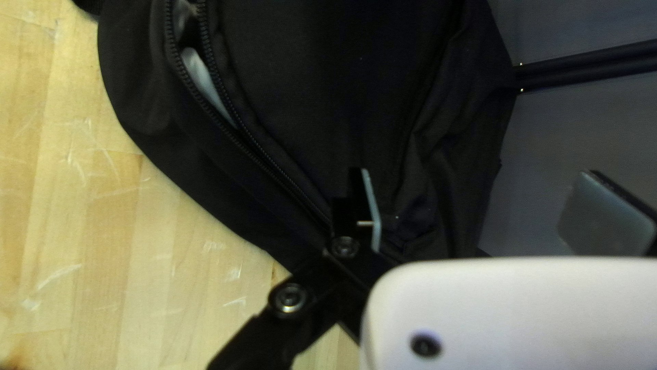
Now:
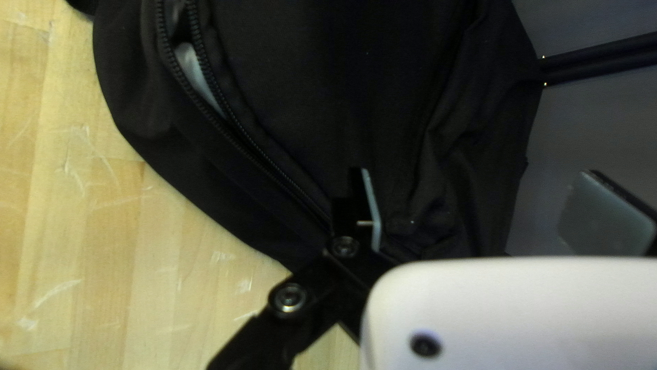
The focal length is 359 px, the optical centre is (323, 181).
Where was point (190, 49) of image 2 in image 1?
[194, 54]
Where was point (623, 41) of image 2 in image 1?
[593, 54]
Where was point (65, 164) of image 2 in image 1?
[68, 155]
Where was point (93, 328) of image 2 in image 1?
[91, 310]
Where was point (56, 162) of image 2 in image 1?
[59, 153]
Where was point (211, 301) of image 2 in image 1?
[203, 288]
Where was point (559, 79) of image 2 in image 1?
[534, 86]
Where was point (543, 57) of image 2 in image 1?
[520, 64]
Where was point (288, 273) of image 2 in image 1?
[275, 263]
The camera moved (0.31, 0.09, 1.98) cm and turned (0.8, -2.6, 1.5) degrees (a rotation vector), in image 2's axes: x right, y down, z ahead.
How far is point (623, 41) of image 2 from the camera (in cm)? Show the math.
Same point in image 1: (593, 54)
Lens distortion: small
With the camera's turn undone = (593, 54) rotated by (-0.8, 2.6, -1.5) degrees = (614, 48)
Shift in x = 614 - 623 = -9 px, too small to triangulate
Depth ≈ 53.1 cm
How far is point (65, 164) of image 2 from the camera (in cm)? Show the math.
Same point in image 1: (68, 155)
Lens distortion: small
With the camera's turn undone = (68, 155) rotated by (-0.8, 2.6, -1.5) degrees = (91, 167)
Shift in x = 91 - 65 = 26 px
Pixels from centre = 91 - 323 = -232 px
Depth = (focal length * move right - pixels from centre * move ahead) / shift = (359 * 0.31 - (-232) * 1.98) / 26 = (111.29 - (-459.36)) / 26 = 570.65 / 26 = 21.9 cm
